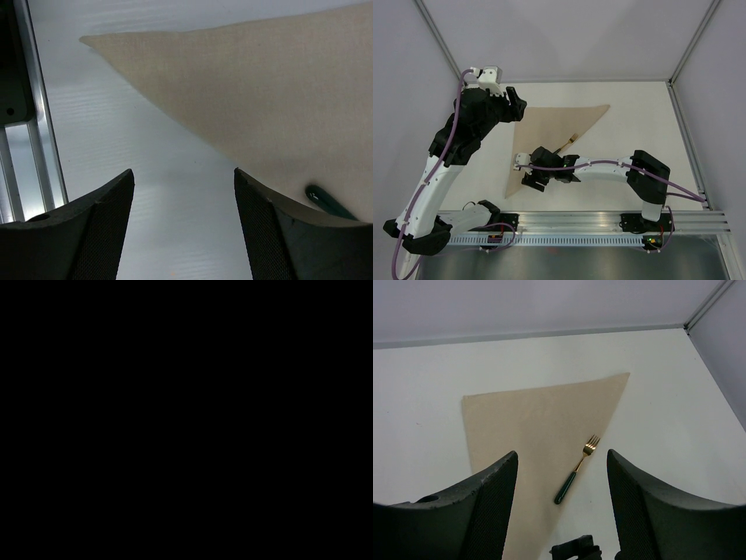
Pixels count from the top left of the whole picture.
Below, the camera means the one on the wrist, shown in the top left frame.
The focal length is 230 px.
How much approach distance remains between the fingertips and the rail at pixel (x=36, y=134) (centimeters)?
6.0 centimeters.
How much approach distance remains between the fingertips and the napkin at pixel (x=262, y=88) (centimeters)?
9.5 centimeters.
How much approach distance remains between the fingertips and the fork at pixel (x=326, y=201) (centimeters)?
1.3 centimeters.
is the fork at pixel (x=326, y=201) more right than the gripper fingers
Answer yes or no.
Yes.
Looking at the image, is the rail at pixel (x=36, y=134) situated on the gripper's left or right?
Left.
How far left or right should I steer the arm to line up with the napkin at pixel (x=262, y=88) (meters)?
Right by 0.075 meters.
